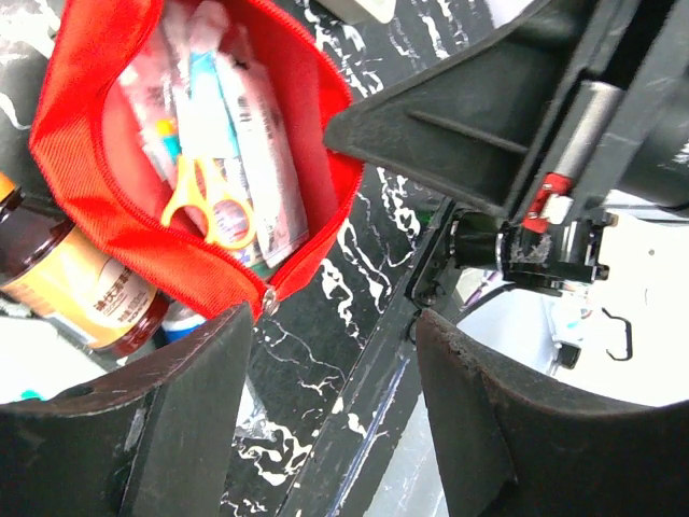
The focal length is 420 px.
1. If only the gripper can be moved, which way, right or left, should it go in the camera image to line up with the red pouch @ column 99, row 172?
Left
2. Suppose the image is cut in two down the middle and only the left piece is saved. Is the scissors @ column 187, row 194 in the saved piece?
Yes
